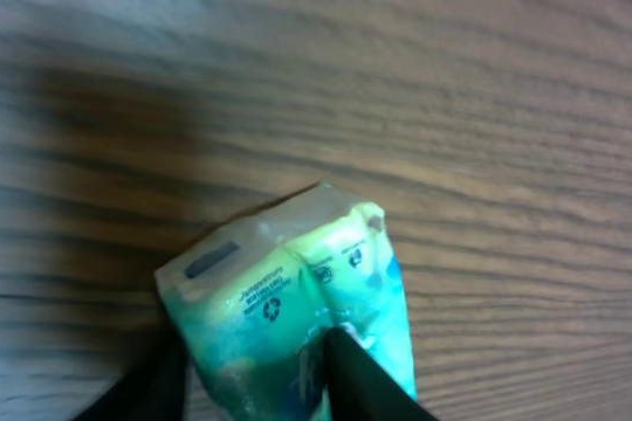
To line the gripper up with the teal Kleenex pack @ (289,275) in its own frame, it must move 0.024 m up.
